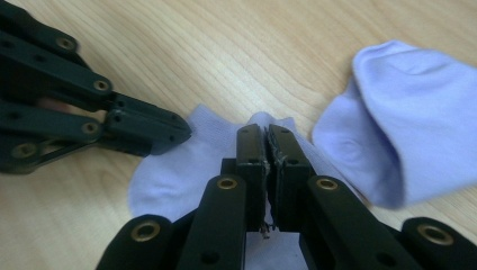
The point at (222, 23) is 0 centimeters above the table.
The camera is 14 centimeters above the table.
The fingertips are 3 centimeters off the table.
